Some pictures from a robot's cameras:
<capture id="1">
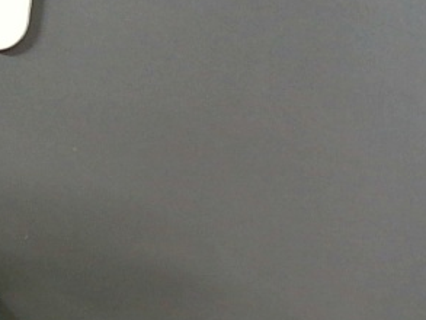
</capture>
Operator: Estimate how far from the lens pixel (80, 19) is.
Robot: 56.0 cm.
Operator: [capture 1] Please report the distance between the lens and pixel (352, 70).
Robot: 53.5 cm.
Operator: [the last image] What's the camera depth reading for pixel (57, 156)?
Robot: 58.3 cm.
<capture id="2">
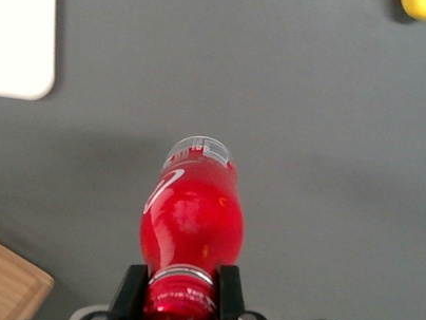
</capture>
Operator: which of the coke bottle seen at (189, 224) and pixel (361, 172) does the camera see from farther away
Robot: Pixel (361, 172).
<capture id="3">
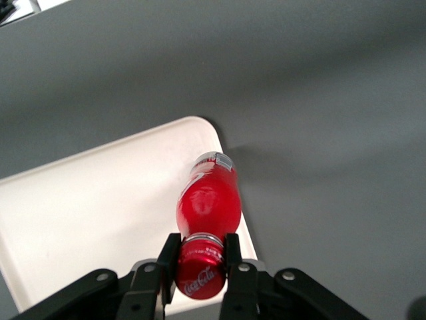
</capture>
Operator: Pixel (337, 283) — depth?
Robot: 36.8 cm.
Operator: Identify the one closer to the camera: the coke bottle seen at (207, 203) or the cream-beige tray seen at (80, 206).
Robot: The coke bottle.
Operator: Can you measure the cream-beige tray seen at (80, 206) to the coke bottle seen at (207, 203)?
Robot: 27.7 cm.
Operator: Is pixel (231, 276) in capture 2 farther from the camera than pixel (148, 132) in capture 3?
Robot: No.
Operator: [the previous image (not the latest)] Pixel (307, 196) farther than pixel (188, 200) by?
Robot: 37.1 cm.
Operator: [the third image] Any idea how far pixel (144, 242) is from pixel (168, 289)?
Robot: 27.2 cm.
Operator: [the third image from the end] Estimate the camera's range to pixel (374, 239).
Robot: 55.5 cm.
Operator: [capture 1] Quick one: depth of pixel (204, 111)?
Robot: 55.8 cm.
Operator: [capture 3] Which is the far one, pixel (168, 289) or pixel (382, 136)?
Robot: Pixel (382, 136).
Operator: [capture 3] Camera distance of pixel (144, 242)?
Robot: 37.2 cm.
